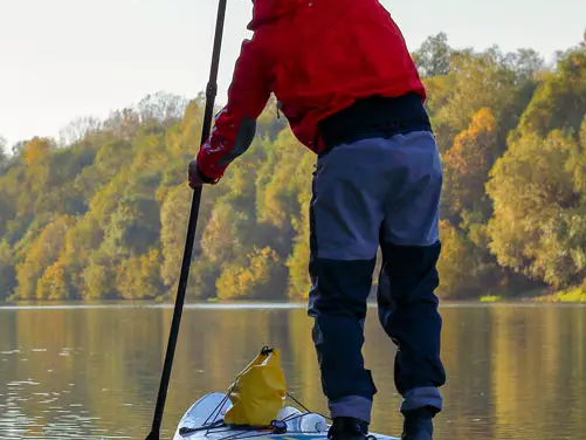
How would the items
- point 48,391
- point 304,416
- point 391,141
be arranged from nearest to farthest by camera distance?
1. point 391,141
2. point 304,416
3. point 48,391

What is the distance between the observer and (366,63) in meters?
5.93

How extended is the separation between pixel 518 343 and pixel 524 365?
17.7 ft

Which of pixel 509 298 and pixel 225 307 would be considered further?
pixel 509 298

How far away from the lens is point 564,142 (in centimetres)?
6232

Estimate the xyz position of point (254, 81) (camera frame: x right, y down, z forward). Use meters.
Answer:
(-0.17, -0.61, 6.23)

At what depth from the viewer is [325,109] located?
5971 millimetres

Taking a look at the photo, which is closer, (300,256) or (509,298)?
(509,298)

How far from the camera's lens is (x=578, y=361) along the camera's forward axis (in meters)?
16.4

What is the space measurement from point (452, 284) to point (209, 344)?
49.4 meters

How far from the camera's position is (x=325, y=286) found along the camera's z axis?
19.5ft

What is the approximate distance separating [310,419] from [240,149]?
1.57m

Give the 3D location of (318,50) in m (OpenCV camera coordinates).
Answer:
(0.11, -0.71, 5.95)

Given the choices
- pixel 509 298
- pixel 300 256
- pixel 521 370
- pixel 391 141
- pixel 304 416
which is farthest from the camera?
pixel 300 256

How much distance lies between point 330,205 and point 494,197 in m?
58.4

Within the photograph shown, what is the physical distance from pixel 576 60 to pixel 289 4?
65.4 meters

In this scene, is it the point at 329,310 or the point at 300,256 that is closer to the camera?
the point at 329,310

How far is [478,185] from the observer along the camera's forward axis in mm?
75279

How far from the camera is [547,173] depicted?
6081 cm

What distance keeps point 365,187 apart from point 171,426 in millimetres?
3997

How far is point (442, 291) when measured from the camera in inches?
2785

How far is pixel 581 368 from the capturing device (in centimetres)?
1515

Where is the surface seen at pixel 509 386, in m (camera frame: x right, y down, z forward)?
(1.95, 1.50, 12.76)
